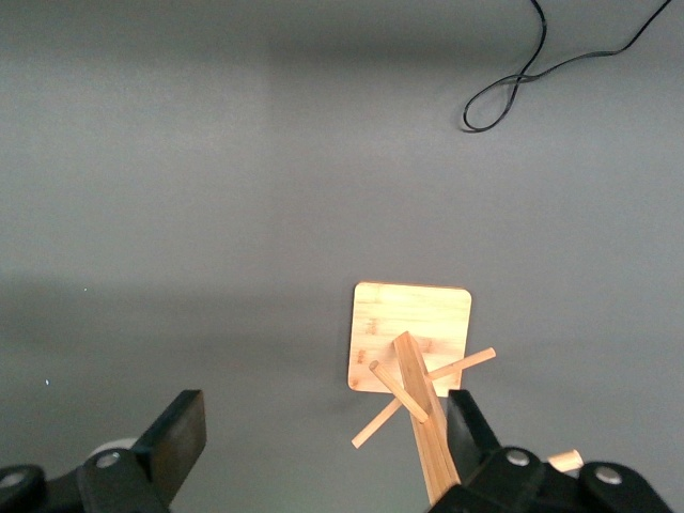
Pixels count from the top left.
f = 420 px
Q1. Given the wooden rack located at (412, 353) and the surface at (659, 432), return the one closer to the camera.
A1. The wooden rack located at (412, 353) is in front.

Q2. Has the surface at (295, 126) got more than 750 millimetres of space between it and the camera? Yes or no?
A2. No

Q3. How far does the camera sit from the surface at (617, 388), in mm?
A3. Roughly 593 millimetres.

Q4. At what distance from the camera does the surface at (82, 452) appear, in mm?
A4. I'd estimate 627 millimetres.

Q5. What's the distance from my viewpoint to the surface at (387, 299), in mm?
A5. Estimated at 562 millimetres.

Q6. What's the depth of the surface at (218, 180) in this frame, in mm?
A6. Estimated at 551 millimetres.

